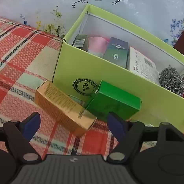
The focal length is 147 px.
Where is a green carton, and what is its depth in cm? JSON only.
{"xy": [114, 102], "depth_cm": 17.0}
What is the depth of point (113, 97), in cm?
16.6
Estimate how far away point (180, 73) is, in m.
0.29
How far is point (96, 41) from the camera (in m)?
0.28
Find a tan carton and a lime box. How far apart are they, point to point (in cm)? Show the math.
Tan carton: pixel (61, 108), depth: about 16.9 cm
Lime box: pixel (70, 65), depth: about 17.6 cm
Gap across the image: about 5.3 cm
Depth gap = 17.6 - 16.9 = 0.7 cm
Straight-line distance = sqrt(gap across the image^2 + depth gap^2) = sqrt(5.3^2 + 0.7^2) = 5.3 cm
